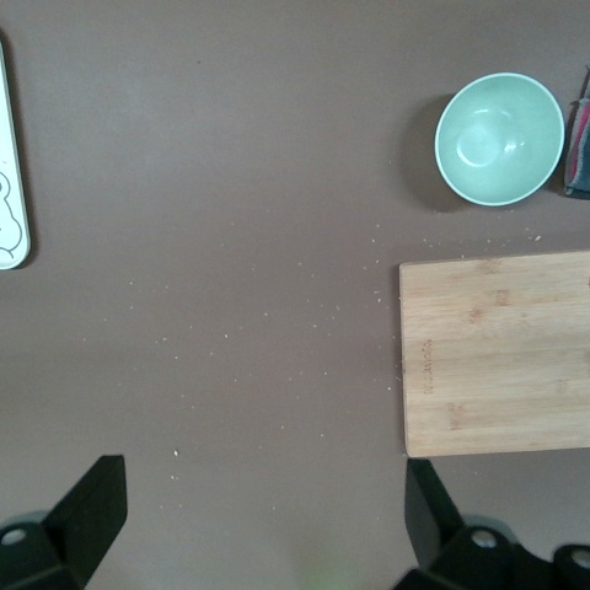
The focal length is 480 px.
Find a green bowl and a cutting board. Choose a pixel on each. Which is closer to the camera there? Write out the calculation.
Green bowl: at (499, 135), depth ≈ 47.7 cm
Cutting board: at (508, 369), depth ≈ 54.0 cm
Depths: 47.7 < 54.0
Answer: green bowl
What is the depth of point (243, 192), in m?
0.521
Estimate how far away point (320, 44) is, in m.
0.481
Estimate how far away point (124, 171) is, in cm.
52.2
